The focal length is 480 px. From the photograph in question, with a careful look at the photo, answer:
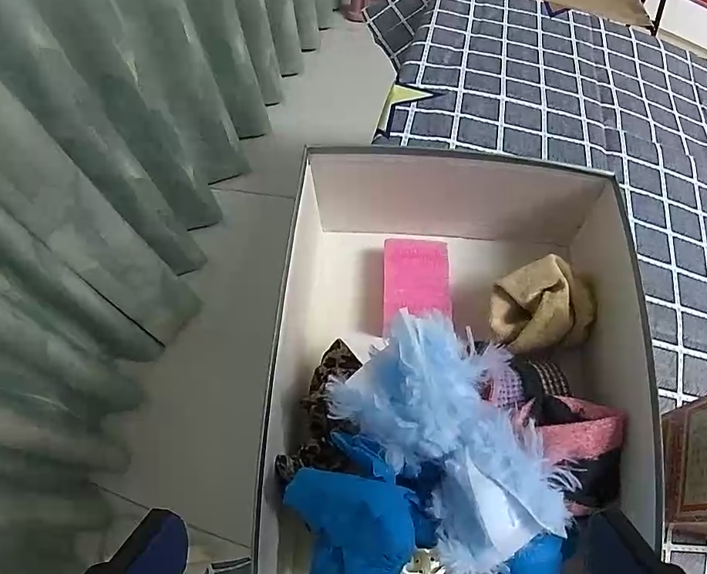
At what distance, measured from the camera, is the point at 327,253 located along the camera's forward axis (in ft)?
1.207

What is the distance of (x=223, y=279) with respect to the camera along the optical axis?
40.39 inches

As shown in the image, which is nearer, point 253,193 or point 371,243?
point 371,243

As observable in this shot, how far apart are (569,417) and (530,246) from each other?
0.528ft

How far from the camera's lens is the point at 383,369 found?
0.226 m

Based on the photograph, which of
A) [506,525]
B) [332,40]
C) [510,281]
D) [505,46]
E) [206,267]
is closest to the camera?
[506,525]

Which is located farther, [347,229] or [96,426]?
[96,426]

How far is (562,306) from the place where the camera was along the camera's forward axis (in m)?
0.277

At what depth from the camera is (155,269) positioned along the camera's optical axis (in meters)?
0.807

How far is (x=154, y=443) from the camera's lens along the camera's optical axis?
0.869m

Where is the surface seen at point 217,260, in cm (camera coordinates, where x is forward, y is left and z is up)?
(105.0, 30.7, 6.8)

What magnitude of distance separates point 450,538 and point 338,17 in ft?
5.543

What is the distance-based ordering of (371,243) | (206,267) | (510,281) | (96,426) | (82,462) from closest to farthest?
(510,281) → (371,243) → (82,462) → (96,426) → (206,267)

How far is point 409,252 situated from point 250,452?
0.654 m

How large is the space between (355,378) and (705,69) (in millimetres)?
636

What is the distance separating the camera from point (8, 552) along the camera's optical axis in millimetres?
531

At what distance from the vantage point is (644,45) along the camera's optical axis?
482 millimetres

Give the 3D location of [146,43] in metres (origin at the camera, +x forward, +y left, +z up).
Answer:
(0.711, 0.367, 0.451)

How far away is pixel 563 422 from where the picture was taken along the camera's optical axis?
23.9 centimetres

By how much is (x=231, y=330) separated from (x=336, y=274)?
663 mm

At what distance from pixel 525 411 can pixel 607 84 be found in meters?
0.421

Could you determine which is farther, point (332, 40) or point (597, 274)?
point (332, 40)

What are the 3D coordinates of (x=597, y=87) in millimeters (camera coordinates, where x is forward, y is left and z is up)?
(454, -266, 240)
